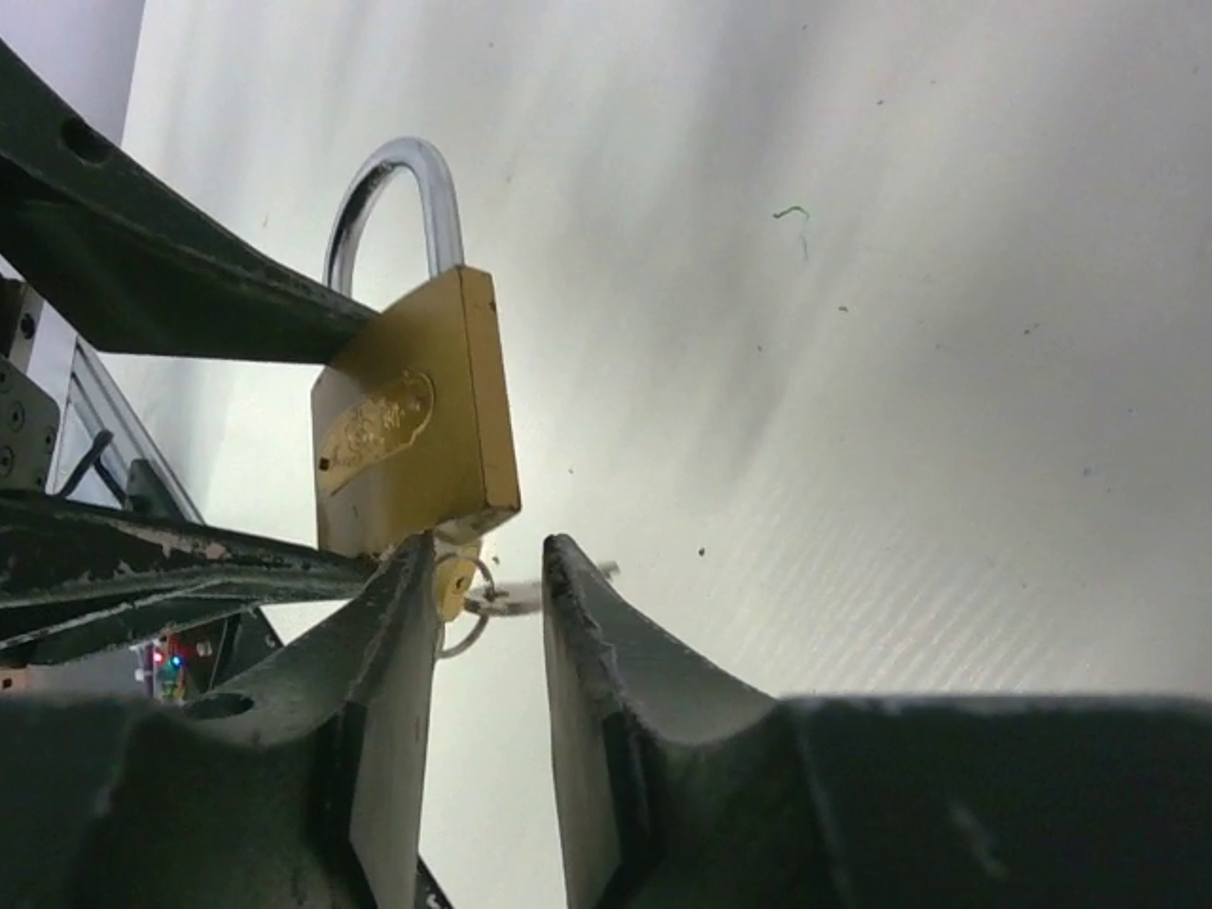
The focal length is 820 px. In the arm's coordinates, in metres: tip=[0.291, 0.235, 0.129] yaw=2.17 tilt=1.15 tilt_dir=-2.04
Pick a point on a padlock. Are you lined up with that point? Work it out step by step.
Padlock: at (413, 464)
Where the gripper would land if it went straight down: (805, 526)
Offset right in the image: about -0.018 m
Offset up in the image: about 0.016 m
Image right, in the arm's axes = (cos(yaw), sin(yaw)) = (cos(2.17), sin(2.17)) = (-0.564, 0.826)
Image up, in the arm's axes = (-sin(yaw), cos(yaw)) = (-0.826, -0.564)
Move = offset right * image right + offset up * image up = -0.018 * (-0.564, 0.826) + 0.016 * (-0.826, -0.564) = (-0.003, -0.024) m
Target = tip + move = (0.291, 0.235) + (-0.003, -0.024) = (0.288, 0.211) m
Length of the move = sqrt((-0.003)^2 + (-0.024)^2) = 0.024 m
Lined up (within 0.02 m)? 0.024 >= 0.02, so no
